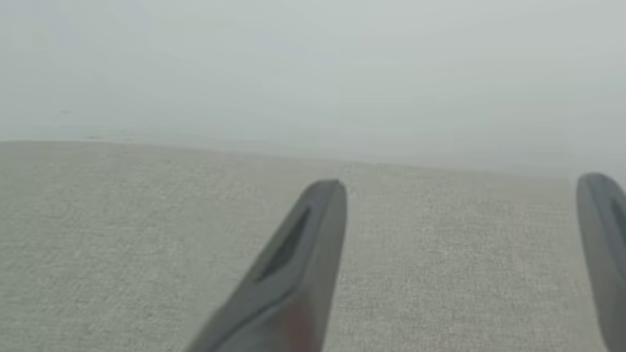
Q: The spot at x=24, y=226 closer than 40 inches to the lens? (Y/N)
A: Y
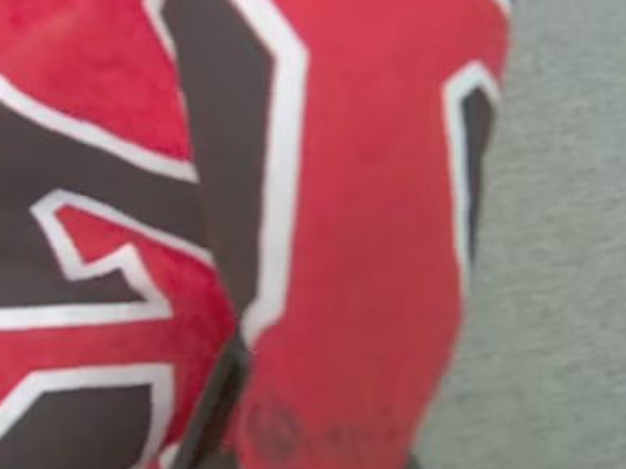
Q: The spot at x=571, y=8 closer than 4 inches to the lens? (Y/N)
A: N
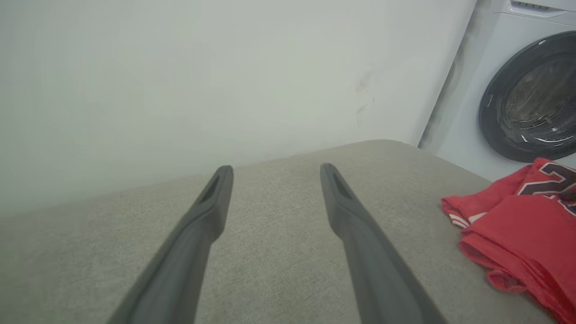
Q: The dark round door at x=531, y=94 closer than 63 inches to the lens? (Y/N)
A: Y
